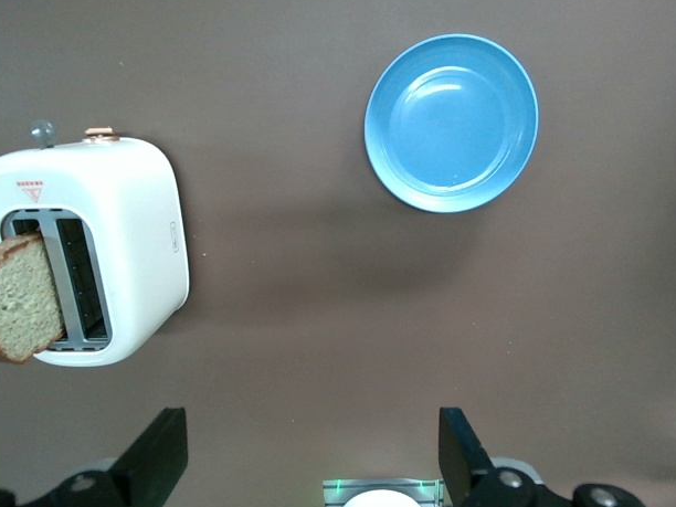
Question: Say the depth of point (x=60, y=95).
Answer: The scene depth at point (x=60, y=95) is 52 centimetres.

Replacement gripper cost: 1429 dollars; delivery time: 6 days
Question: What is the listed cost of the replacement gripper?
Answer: 1429 dollars

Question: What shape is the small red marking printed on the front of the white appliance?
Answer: A downward-pointing triangle

Question: Which is at less depth: point (x=96, y=344) or point (x=610, y=318)?
Answer: Measured from the camera, the closer of point (x=96, y=344) and point (x=610, y=318) is point (x=96, y=344).

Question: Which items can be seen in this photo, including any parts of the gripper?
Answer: A white toaster, a slice of bread, a blue plate and the dark gripper fingers are in view on a brown surface.

Question: What is the depth value of point (x=254, y=294)?
Answer: The distance from the camera to point (x=254, y=294) is 59 centimetres.

Question: What depth would a depth sensor at the camera report for the toaster located at (x=105, y=250)?
Answer: Relative to the camera, the toaster located at (x=105, y=250) sits at a depth of 40 centimetres.

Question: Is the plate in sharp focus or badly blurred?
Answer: In fairly sharp focus

